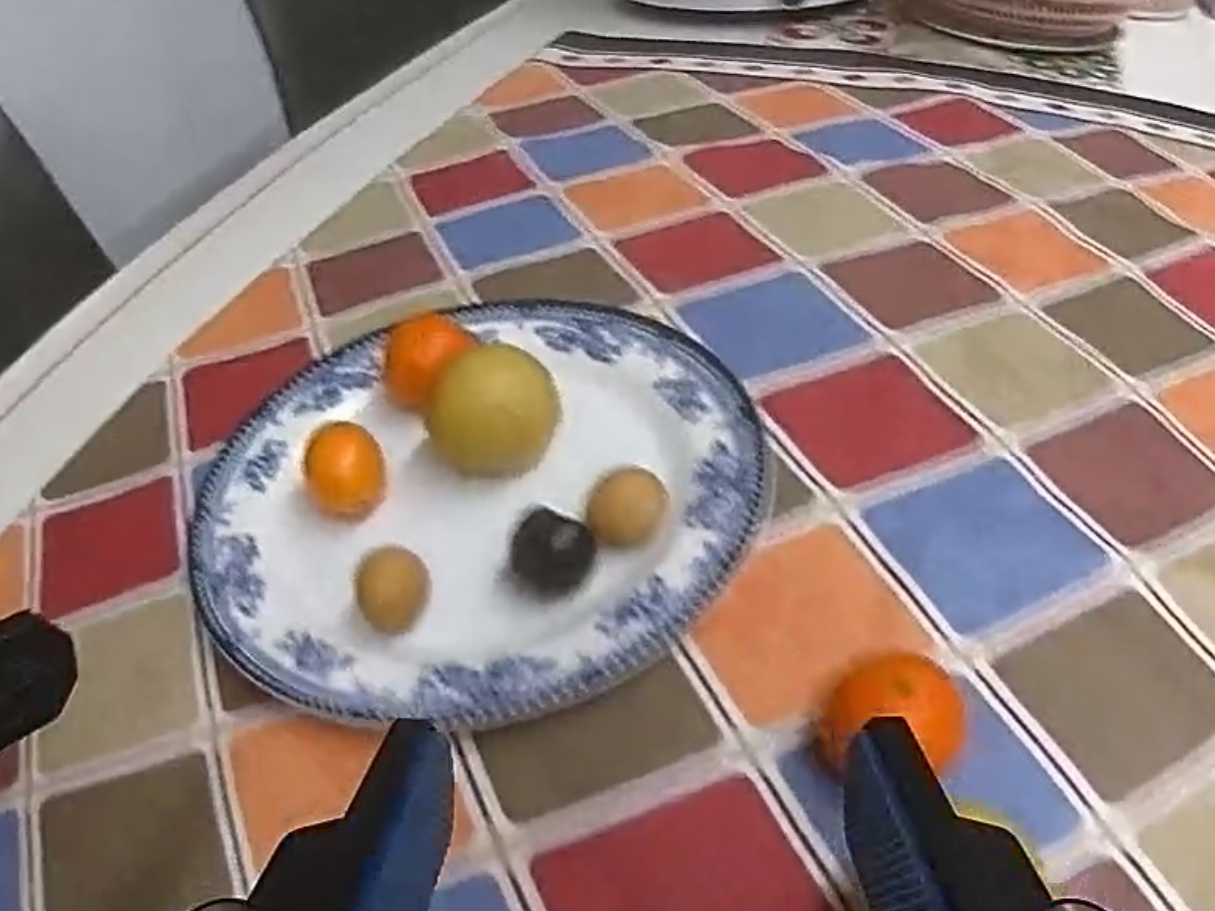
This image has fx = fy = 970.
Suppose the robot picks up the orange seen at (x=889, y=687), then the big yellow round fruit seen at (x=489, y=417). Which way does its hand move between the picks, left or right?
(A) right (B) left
(B) left
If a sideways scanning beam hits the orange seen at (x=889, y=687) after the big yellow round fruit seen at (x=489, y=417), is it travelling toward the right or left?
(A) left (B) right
(B) right
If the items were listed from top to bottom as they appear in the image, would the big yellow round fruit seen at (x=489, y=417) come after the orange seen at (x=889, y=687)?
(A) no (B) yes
(A) no
